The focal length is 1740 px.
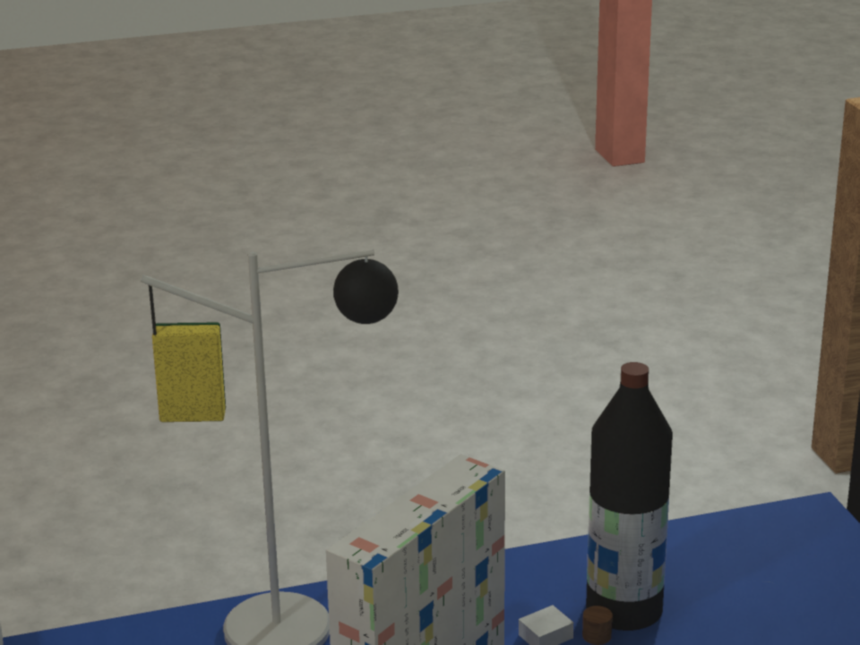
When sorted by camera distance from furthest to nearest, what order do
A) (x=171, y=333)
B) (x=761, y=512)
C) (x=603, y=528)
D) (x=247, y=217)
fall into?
(x=247, y=217) → (x=761, y=512) → (x=603, y=528) → (x=171, y=333)

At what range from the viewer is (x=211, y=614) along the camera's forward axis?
1993mm

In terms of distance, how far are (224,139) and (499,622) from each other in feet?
11.330

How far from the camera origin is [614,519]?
6.211 feet

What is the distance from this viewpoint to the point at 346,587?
161.4 cm

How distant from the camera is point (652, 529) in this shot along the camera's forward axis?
1.901m

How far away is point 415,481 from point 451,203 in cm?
138.9

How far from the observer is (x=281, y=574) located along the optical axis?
3121 millimetres

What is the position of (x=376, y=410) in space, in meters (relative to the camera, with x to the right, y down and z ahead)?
(-0.112, 0.185, 3.645)

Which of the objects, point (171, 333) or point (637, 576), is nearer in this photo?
point (171, 333)

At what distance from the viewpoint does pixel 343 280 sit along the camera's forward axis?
1.747m

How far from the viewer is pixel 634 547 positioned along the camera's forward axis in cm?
190.4

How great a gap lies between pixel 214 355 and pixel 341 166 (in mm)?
3119

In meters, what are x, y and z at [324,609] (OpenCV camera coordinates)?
(-0.120, 0.326, 1.975)

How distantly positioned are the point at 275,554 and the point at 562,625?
1.073 feet

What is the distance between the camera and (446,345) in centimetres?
390.5

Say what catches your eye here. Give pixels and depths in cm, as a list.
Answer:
- ball [365,291]: 173.7 cm
- bottle [629,504]: 187.9 cm

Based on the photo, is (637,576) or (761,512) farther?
(761,512)
